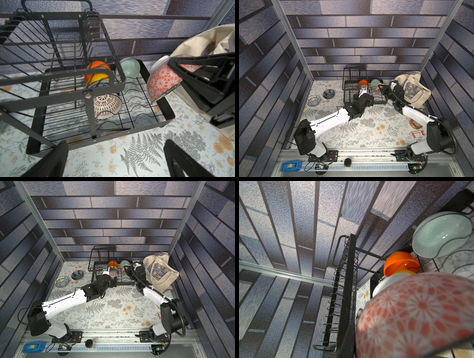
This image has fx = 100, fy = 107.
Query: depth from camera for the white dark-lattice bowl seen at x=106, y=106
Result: roughly 35.7 cm
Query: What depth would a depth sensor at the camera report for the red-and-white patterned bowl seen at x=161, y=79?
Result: roughly 15.6 cm
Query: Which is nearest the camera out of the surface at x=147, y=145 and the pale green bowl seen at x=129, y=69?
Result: the surface at x=147, y=145
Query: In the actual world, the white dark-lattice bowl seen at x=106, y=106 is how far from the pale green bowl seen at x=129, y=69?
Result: roughly 18.1 cm
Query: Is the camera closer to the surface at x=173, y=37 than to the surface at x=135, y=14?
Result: no
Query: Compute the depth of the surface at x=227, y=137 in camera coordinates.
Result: roughly 36.0 cm
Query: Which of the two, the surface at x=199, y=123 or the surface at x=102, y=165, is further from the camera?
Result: the surface at x=199, y=123
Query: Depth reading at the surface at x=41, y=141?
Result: roughly 18.0 cm
